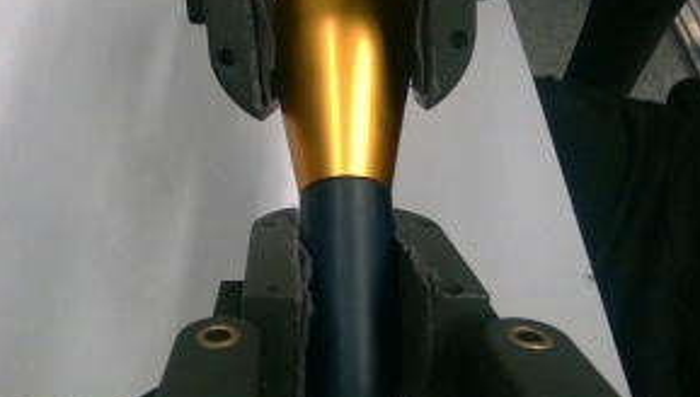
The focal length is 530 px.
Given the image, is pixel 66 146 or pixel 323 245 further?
pixel 66 146

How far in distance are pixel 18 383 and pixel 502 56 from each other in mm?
222

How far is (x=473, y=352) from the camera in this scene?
7.4cm

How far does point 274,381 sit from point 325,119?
4.2cm

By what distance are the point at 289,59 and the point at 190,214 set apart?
102 mm

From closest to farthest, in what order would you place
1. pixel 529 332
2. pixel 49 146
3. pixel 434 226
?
pixel 529 332, pixel 434 226, pixel 49 146

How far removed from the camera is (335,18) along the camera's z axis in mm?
87

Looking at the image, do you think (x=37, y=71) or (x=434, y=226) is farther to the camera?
(x=37, y=71)

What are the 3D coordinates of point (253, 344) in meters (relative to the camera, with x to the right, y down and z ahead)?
(-0.013, 0.019, 0.066)

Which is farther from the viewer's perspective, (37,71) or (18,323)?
(37,71)

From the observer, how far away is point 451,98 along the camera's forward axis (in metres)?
0.222

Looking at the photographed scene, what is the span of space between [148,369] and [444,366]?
0.107 m

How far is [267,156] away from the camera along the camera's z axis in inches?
7.63

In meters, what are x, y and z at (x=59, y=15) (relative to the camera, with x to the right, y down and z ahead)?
(-0.123, -0.078, 0.214)

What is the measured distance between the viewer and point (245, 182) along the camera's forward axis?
187 mm

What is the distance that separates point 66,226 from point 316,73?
0.123 metres

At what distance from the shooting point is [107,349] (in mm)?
149

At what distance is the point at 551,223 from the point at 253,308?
152 millimetres

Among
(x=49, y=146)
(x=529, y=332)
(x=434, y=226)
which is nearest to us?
(x=529, y=332)

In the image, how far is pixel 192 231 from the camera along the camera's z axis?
0.174 m

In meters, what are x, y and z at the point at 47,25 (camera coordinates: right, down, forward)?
(-0.127, -0.073, 0.210)

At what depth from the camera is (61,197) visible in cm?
17.2

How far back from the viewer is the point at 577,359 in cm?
6.8
